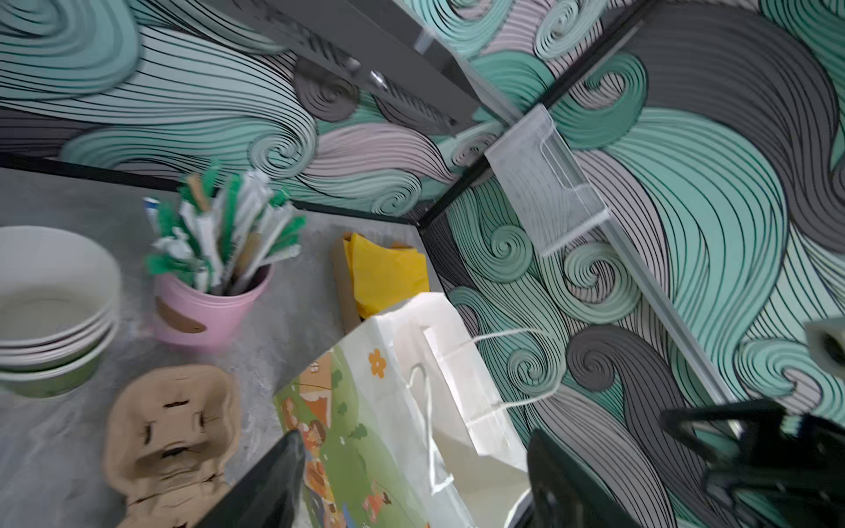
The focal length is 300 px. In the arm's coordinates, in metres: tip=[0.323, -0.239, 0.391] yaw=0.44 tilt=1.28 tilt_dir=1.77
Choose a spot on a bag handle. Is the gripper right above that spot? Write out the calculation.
Bag handle: pixel (438, 486)
Going straight down, the gripper lands at: (196, 525)
Gap right in the picture ~ 0.126 m
Gap up in the picture ~ 0.014 m
Picture right, in the arm's axes = (cos(yaw), sin(yaw)) = (cos(0.44), sin(0.44)) = (0.905, 0.426)
Picture up, in the arm's axes = (-sin(yaw), cos(yaw)) = (-0.426, 0.905)
Move = gap right * picture right + gap up * picture up = 0.126 * (0.905, 0.426) + 0.014 * (-0.426, 0.905) = (0.108, 0.066) m
Target = tip + move = (0.323, -0.239) + (0.108, 0.066) = (0.431, -0.173) m
Length of the move = sqrt(0.108**2 + 0.066**2) = 0.127 m
Lined up (within 0.02 m)? 0.127 >= 0.02, so no
